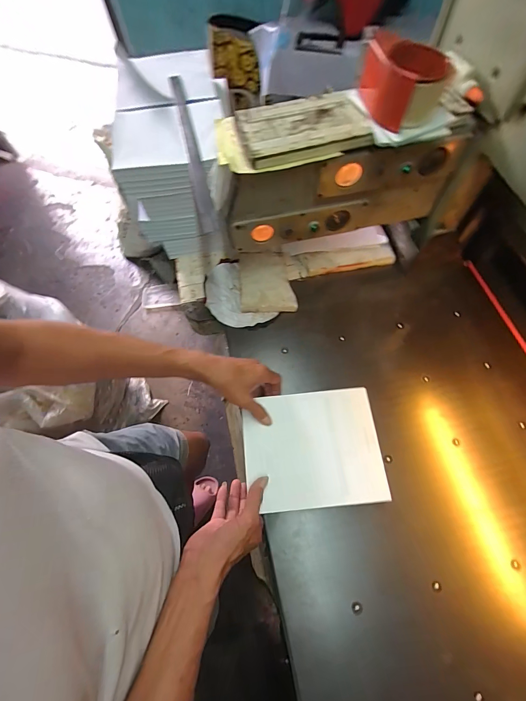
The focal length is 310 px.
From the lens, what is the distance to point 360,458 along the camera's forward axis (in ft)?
1.55

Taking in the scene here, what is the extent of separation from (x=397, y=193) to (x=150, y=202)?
0.44m

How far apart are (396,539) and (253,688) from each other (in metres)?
1.10

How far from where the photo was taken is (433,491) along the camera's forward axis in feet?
1.61

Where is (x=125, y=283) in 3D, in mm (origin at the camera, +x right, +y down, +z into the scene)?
(-825, -402, 1869)

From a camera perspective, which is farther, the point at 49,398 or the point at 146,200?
the point at 49,398

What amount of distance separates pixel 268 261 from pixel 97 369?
41.9cm

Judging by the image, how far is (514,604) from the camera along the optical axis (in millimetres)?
421

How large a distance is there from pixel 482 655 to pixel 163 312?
1730 millimetres

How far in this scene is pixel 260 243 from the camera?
56.5 centimetres

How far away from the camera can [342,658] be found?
0.41m

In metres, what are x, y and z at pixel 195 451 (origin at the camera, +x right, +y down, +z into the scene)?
(-0.180, 0.269, 0.831)

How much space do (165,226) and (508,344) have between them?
706 mm

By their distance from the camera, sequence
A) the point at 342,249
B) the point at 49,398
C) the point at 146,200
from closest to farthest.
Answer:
the point at 146,200, the point at 342,249, the point at 49,398

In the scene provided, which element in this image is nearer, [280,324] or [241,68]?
[280,324]

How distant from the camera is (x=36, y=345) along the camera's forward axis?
0.35m

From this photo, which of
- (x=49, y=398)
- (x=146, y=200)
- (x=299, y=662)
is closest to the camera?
(x=299, y=662)

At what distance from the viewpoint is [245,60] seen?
1.05 m

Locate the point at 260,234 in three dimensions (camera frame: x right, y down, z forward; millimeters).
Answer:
(-5, -202, 546)

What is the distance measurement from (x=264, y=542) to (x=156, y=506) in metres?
0.18

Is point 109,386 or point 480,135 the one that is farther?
point 109,386

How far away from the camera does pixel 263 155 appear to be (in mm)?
409

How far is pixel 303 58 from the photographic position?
0.89 meters
